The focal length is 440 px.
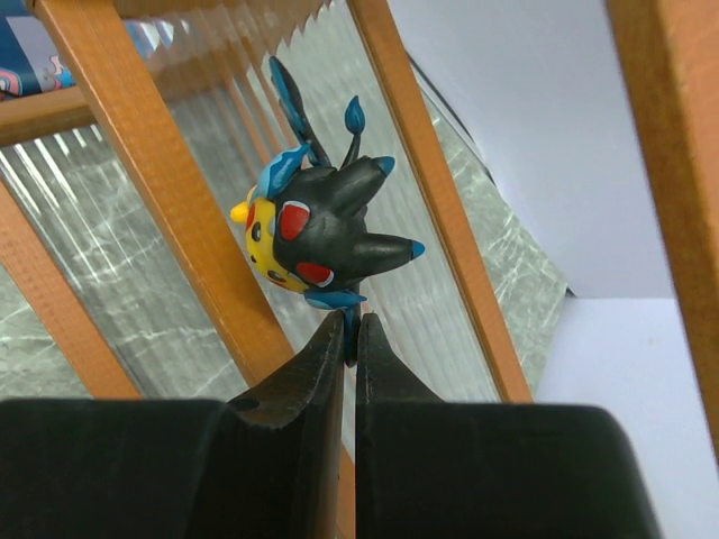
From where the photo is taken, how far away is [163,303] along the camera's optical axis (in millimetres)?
290

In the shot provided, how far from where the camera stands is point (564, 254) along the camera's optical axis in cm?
59.8

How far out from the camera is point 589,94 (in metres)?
0.402

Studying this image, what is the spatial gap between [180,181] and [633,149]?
43.1 cm

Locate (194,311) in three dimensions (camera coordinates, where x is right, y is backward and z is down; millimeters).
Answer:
(-119, -303, 31)

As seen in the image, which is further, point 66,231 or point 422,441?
point 66,231

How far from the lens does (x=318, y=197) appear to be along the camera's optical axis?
119mm

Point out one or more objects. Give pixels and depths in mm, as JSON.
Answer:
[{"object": "shelf", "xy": [169, 185], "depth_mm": 146}, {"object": "dark spiky toy", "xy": [326, 230], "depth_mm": 118}]

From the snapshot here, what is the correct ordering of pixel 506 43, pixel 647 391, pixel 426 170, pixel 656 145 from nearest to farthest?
pixel 656 145, pixel 426 170, pixel 506 43, pixel 647 391

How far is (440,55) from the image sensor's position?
45.9cm

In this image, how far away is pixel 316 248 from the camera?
0.388ft

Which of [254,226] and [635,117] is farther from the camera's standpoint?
[254,226]

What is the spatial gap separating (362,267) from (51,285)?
0.668 feet

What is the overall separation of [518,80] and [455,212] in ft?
0.883

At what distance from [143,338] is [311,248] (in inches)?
8.41

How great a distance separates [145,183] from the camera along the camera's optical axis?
5.60 inches

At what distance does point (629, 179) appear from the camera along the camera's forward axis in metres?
0.454

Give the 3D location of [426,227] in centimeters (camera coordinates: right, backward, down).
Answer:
(3.1, -23.4, -2.1)
